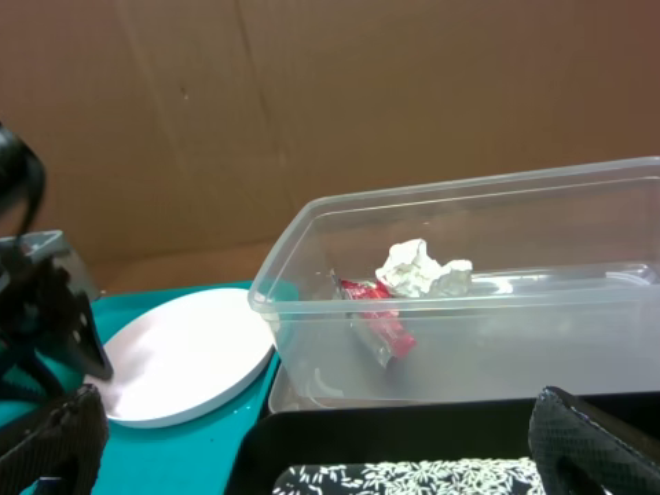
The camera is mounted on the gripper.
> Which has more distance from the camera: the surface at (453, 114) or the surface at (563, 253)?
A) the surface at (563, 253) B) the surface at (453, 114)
B
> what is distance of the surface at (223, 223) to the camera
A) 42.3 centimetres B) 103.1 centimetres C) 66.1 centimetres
C
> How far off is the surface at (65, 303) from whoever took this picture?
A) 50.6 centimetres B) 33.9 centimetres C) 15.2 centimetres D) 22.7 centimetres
B
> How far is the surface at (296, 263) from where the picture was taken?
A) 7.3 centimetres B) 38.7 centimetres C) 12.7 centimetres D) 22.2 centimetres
B
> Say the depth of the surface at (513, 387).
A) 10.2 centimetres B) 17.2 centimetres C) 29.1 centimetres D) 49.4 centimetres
C
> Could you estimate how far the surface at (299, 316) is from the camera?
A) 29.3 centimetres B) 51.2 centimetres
A
